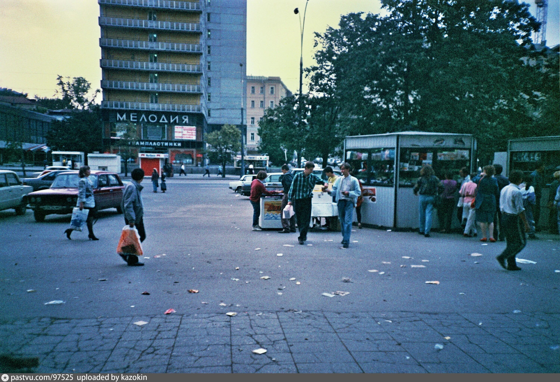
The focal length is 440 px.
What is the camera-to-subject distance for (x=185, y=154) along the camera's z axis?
65438 mm

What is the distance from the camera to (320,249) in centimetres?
946

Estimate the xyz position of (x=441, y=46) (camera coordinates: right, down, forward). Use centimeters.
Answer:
(649, -582, 1791)

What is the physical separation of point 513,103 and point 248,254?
13436mm

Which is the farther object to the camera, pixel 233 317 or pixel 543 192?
pixel 543 192

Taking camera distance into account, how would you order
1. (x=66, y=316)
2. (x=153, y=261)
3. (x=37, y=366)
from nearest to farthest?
(x=37, y=366)
(x=66, y=316)
(x=153, y=261)

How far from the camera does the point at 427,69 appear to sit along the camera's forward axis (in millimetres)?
17281

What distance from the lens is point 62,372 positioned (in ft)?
11.8

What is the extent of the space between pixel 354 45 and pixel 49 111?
74766mm

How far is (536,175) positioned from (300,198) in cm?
709

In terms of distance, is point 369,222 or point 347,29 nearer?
point 369,222

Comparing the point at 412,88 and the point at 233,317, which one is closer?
the point at 233,317

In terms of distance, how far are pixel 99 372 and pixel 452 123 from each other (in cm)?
1645

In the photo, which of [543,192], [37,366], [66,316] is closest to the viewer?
[37,366]

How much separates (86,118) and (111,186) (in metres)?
51.9

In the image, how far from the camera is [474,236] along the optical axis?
1184 cm

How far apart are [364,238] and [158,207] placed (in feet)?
38.6

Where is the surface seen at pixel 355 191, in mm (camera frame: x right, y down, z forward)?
(1734, 0, 10211)

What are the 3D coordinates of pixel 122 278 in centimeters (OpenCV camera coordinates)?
(-240, 134, 679)

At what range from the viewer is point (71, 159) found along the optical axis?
47250 millimetres

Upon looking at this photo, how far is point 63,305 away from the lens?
17.7ft

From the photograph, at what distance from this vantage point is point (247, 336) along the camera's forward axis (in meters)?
4.39

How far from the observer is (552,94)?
15.1 m
